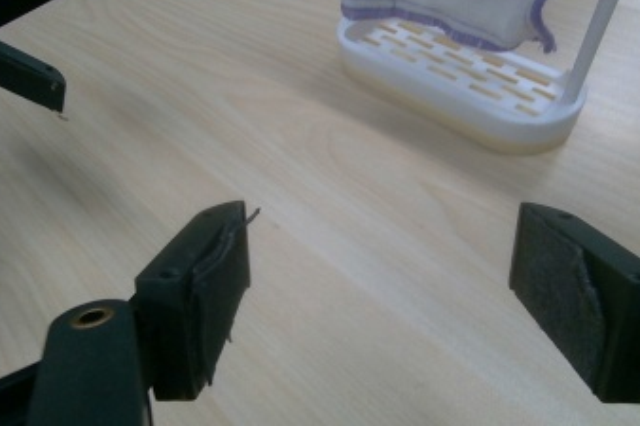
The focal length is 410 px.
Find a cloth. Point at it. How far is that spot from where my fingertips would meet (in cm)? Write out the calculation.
Where the fingertips would meet: pixel (374, 222), depth: about 11.2 cm
Cloth: pixel (483, 4), depth: about 19.1 cm
Ahead = object depth - fingertip depth = 19.1 - 11.2 = 7.9 cm
Right of the fingertips: about 5.7 cm
Down from the fingertips: about -9.7 cm
Straight-line distance = sqrt(ahead^2 + right^2 + down^2) = sqrt(7.9^2 + 5.7^2 + (-9.7)^2) = 13.7 cm
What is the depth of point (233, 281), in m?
0.085
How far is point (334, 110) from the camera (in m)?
0.273
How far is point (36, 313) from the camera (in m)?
0.212
